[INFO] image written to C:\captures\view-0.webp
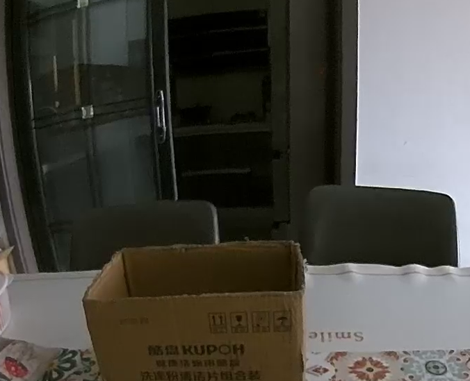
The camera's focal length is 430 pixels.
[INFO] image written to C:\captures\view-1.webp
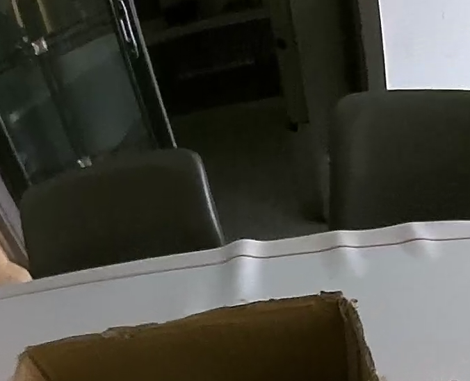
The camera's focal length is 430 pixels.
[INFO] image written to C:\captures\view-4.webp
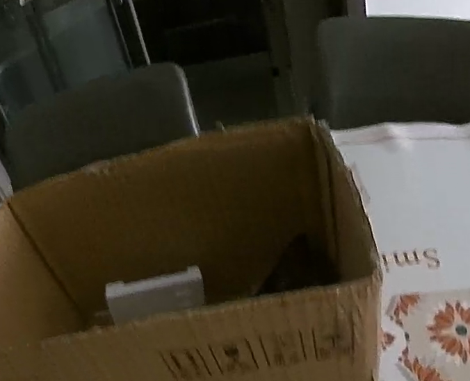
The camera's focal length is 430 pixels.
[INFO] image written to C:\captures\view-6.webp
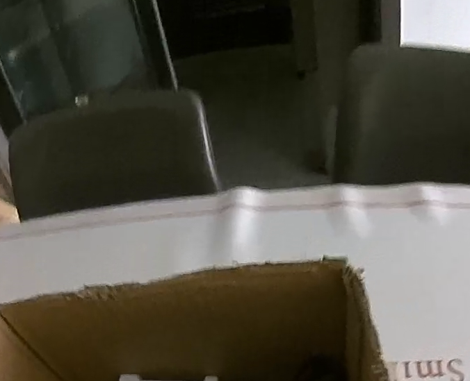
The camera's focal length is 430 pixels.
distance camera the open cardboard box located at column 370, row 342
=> 18 centimetres from the camera.
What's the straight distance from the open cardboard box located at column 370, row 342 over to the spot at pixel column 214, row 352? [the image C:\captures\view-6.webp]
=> It's about 12 centimetres.
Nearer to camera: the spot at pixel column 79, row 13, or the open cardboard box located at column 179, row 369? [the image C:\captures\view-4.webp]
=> The open cardboard box located at column 179, row 369 is the nearer one.
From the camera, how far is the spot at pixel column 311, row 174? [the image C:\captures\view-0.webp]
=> The spot at pixel column 311, row 174 sits about 185 centimetres away.
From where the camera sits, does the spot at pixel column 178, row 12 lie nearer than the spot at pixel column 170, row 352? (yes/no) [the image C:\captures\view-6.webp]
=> No.
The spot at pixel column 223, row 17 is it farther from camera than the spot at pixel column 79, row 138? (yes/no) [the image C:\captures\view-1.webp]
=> Yes.
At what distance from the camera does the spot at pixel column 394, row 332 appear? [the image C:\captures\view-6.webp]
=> It's 34 centimetres away.
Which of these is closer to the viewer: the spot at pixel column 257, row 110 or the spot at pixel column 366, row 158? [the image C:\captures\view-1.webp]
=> I'd say the spot at pixel column 366, row 158.
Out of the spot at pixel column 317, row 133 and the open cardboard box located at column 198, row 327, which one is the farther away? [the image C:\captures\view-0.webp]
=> The spot at pixel column 317, row 133 lies farther out.
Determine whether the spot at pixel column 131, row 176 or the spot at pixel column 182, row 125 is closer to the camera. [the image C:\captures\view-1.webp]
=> The spot at pixel column 131, row 176.
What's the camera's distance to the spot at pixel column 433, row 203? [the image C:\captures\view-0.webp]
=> Close to 94 centimetres.
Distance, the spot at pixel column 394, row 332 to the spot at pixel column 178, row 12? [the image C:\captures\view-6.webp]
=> They're about 310 centimetres apart.
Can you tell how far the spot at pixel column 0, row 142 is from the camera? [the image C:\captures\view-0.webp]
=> Estimated at 176 centimetres.
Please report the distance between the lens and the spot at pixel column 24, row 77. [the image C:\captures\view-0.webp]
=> I'd estimate 177 centimetres.
